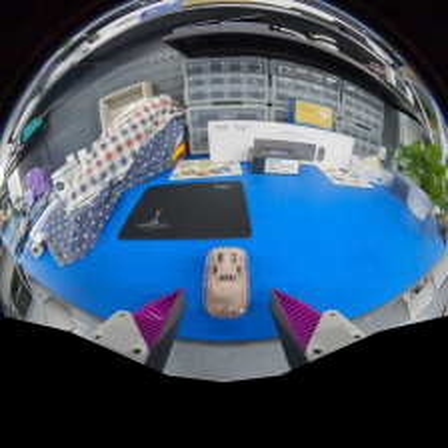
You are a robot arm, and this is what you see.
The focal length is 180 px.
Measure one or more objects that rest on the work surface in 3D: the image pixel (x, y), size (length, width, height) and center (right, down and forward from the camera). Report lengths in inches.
- beige computer mouse: [227, 269]; [3.8, 2.2, 0.8]; [0.1, 3.0, 8.7] in

